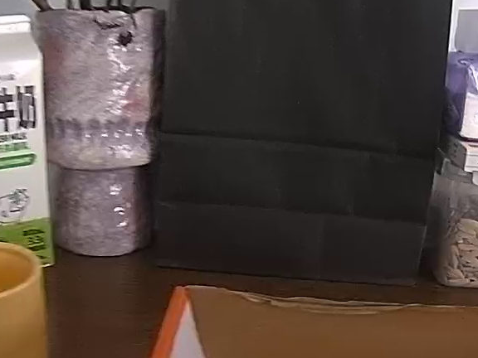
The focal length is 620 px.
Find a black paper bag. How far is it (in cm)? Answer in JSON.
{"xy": [304, 97], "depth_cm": 54.6}
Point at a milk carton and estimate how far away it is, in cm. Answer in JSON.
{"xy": [1, 137], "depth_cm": 51.9}
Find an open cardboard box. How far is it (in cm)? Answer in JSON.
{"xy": [381, 336], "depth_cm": 39.7}
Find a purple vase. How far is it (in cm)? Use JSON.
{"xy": [102, 129], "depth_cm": 55.7}
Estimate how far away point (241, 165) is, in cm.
57.1
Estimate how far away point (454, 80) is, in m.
0.517
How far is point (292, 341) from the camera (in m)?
0.404
